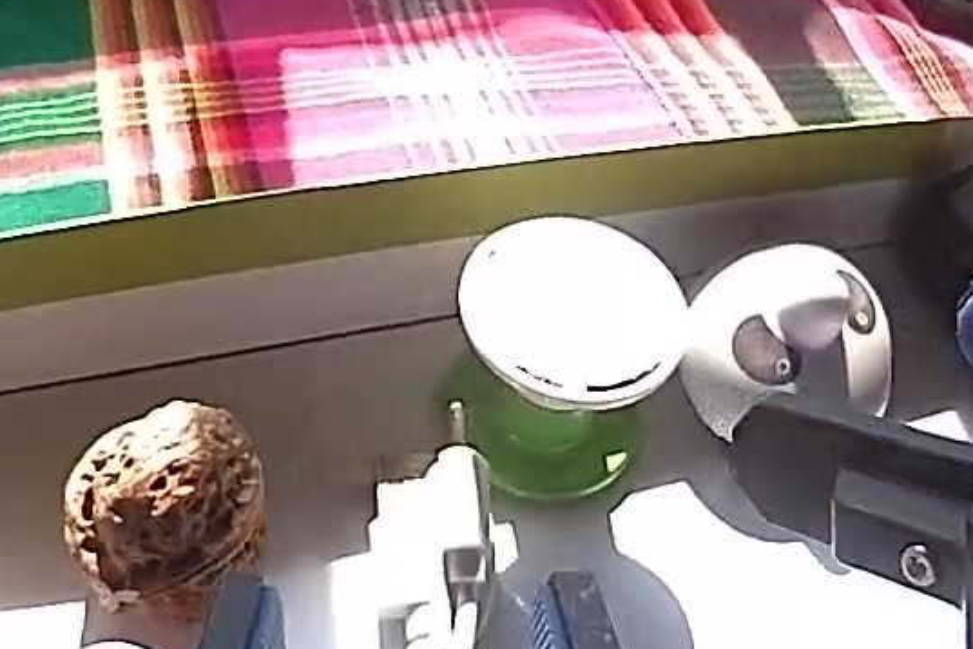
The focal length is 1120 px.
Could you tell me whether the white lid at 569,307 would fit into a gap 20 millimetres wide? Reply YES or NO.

NO.

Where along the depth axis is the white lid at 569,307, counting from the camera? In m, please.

0.16 metres.

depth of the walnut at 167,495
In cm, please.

14 centimetres.

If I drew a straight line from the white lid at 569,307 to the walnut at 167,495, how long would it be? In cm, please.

6 centimetres.

